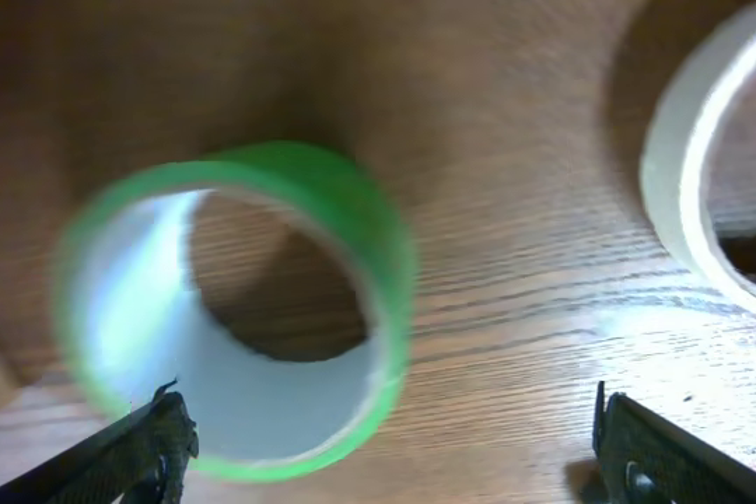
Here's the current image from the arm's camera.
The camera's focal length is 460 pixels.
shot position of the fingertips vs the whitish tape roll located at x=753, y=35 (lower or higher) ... lower
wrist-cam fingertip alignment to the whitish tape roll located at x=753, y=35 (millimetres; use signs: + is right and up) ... +89, +73
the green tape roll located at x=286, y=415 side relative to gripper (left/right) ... left
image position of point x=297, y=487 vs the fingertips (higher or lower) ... lower
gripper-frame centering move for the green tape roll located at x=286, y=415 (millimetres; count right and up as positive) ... -36, -38
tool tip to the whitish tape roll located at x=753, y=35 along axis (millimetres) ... 53
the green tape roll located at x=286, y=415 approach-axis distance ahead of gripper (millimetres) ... 39
